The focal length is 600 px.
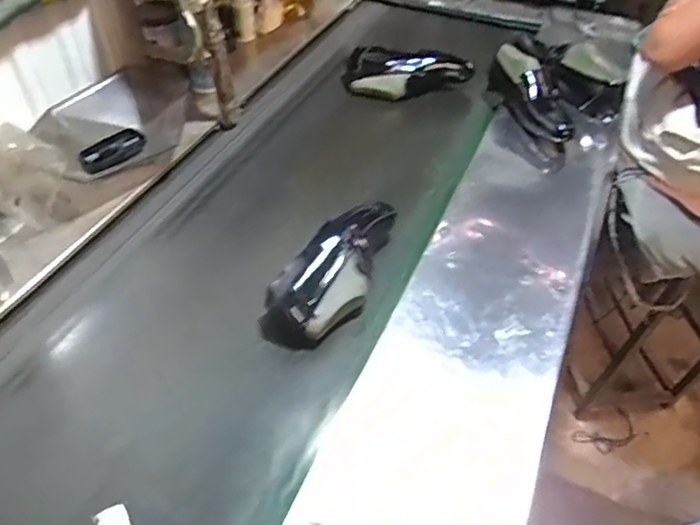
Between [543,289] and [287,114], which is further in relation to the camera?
[287,114]

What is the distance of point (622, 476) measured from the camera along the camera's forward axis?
1.422m

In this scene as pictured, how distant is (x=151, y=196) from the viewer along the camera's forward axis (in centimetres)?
104.0

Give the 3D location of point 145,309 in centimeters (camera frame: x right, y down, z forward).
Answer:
(-32.4, 7.4, 95.4)

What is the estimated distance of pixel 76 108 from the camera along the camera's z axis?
1116 mm

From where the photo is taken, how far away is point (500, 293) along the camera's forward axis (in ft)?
2.884

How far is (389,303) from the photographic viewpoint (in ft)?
2.782

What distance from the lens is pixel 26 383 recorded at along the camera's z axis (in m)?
0.830

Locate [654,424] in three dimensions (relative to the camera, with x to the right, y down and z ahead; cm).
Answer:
(71.7, 38.2, 141.6)

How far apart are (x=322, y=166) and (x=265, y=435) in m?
0.575

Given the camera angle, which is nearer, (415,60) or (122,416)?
(122,416)

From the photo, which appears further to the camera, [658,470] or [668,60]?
[658,470]

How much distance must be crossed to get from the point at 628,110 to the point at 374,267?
0.597m

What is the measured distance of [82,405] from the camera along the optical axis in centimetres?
85.8

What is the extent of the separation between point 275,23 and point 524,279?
82.0cm

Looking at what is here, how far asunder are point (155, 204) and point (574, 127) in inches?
29.60

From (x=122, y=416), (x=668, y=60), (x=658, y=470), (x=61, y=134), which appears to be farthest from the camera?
(x=658, y=470)

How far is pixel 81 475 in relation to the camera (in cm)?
81.5

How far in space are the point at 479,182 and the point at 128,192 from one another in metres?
0.607

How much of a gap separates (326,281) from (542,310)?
31.1cm

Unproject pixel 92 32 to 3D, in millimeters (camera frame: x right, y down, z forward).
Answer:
(-453, -405, 1057)

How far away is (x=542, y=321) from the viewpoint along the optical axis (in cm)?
84.7

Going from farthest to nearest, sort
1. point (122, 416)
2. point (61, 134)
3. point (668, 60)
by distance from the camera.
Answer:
point (668, 60), point (61, 134), point (122, 416)
